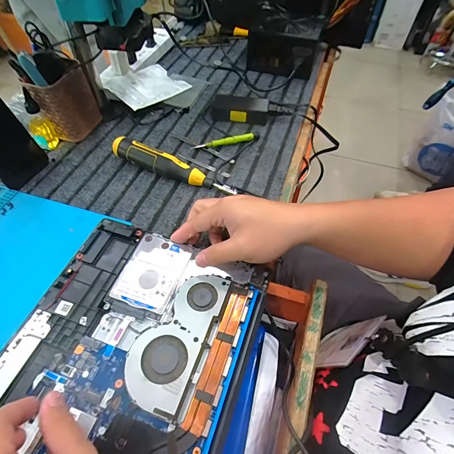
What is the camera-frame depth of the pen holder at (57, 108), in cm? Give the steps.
Edge pixels: (21, 83), (101, 120)
Actual span across the line of sight ≈ 15.7 cm
Span in the image = √((101 − 21)² + (120 − 83)²) = 88 px
Focal length ≈ 300 px
Depth = focal length × actual span ÷ span in the image = 300 × 15.7 ÷ 88 = 53.5 cm
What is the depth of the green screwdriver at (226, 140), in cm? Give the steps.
Edge pixels: (193, 148), (259, 135)
Actual span across the line of sight ≈ 12.0 cm
Span in the image = √((259 − 193)² + (148 − 135)²) = 67 px
Depth = focal length × actual span ÷ span in the image = 300 × 12.0 ÷ 67 = 53.7 cm
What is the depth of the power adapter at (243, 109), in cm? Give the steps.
Edge pixels: (211, 106), (267, 112)
Actual span across the line of sight ≈ 11.0 cm
Span in the image = √((267 − 211)² + (112 − 106)²) = 56 px
Depth = focal length × actual span ÷ span in the image = 300 × 11.0 ÷ 56 = 58.9 cm
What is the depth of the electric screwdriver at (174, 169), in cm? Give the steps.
Edge pixels: (111, 144), (237, 192)
Actual span across the line of sight ≈ 21.2 cm
Span in the image = √((237 − 111)² + (192 − 144)²) = 135 px
Depth = focal length × actual span ÷ span in the image = 300 × 21.2 ÷ 135 = 47.1 cm
